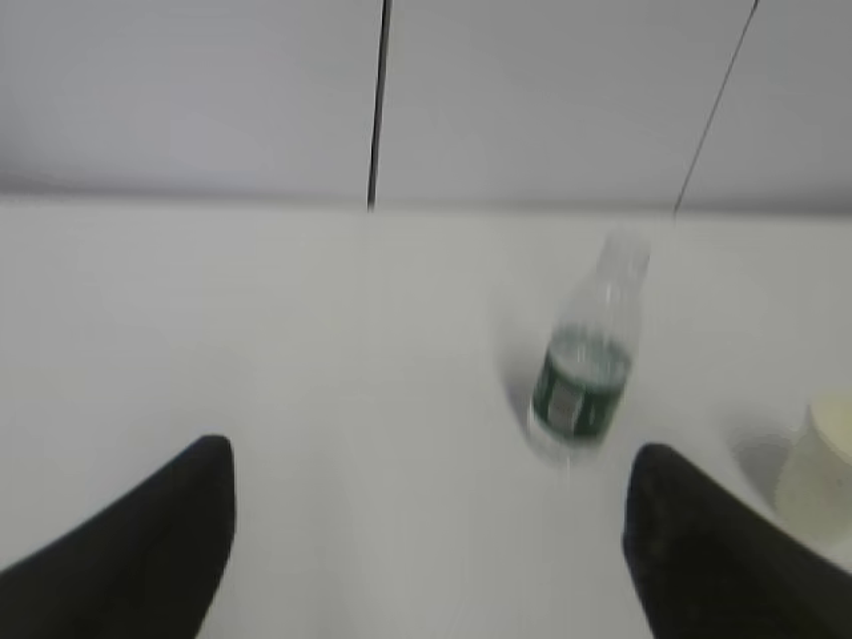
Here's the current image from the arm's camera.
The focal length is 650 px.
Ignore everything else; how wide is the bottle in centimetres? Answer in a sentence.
The physical width of the bottle comes out to 5.6 centimeters.
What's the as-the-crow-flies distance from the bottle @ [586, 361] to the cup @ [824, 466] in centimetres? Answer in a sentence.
The Euclidean distance from the bottle to the cup measures 15.4 centimeters.
